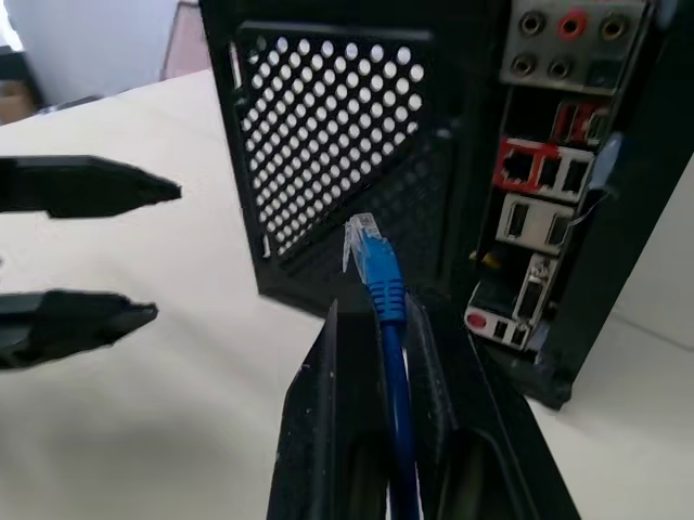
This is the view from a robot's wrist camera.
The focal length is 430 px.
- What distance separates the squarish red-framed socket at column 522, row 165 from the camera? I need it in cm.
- It's 15.7 centimetres away.
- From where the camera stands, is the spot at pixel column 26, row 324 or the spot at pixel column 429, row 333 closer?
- the spot at pixel column 429, row 333
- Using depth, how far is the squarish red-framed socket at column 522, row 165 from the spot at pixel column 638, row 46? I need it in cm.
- Around 4.8 centimetres, point to point.
